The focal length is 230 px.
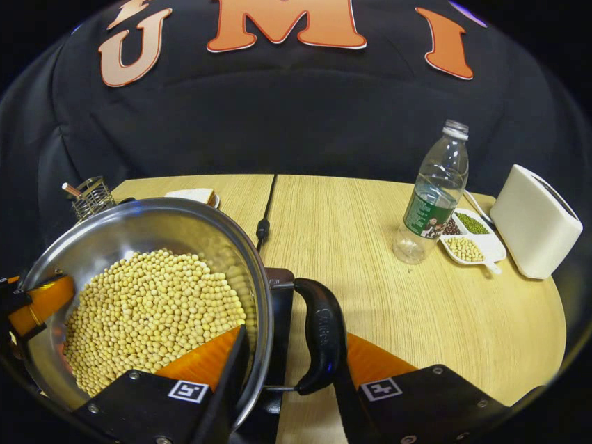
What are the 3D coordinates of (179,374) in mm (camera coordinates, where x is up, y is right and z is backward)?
(-74, -49, -65)

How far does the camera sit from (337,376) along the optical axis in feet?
0.266

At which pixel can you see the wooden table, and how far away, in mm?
(392, 310), 234 mm

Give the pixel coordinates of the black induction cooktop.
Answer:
[277, 310]

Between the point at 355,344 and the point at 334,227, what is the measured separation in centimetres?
27.0

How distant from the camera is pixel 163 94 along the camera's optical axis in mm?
405

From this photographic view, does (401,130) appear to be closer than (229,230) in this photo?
No

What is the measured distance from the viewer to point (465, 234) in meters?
0.316

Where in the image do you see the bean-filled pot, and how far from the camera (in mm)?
(148, 304), 152 mm

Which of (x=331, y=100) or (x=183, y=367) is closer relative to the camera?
(x=183, y=367)

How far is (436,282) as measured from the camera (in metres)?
0.263

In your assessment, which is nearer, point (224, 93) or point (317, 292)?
point (317, 292)

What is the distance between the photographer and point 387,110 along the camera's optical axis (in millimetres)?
444

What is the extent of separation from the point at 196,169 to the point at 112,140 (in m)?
0.331

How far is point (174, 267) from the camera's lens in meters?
0.189

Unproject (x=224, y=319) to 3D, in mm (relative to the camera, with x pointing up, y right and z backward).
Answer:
(-85, -54, -150)

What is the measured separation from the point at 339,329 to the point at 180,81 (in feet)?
2.011

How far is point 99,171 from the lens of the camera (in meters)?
0.549

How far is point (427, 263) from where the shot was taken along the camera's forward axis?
0.293 meters

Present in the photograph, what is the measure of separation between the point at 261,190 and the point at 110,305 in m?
0.373
